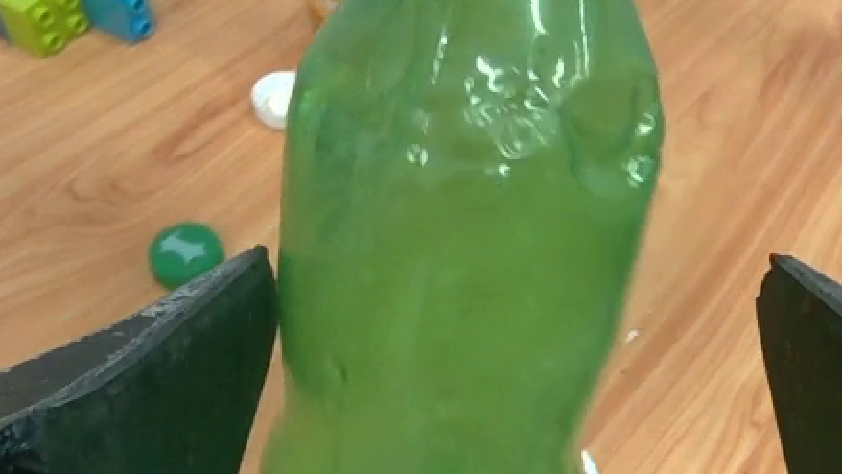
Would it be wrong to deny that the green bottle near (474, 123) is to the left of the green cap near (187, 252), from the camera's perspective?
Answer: No
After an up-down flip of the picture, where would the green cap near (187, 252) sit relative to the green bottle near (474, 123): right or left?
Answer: Left
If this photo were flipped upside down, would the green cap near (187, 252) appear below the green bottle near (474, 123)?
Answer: No
